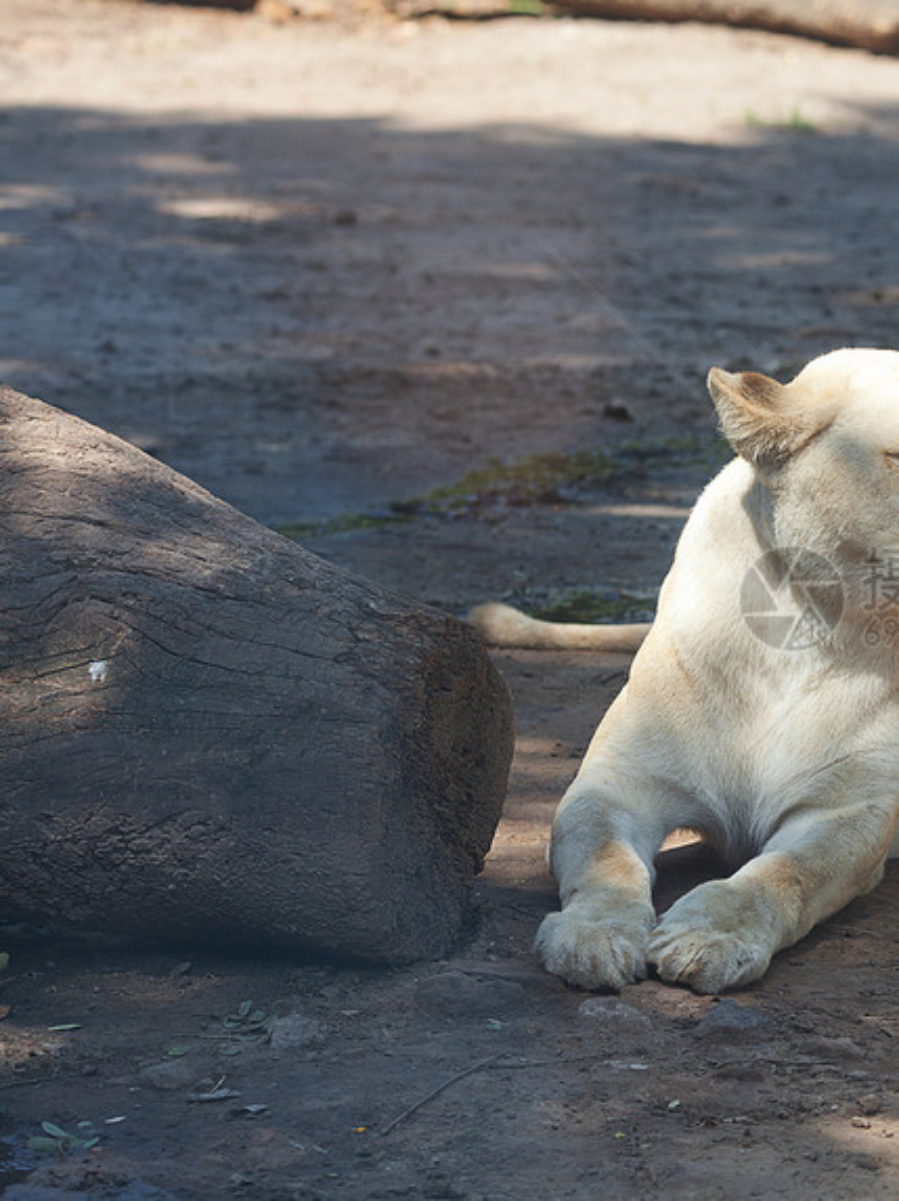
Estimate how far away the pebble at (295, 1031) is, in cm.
673.8
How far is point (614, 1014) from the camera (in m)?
7.137
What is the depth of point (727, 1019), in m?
7.184
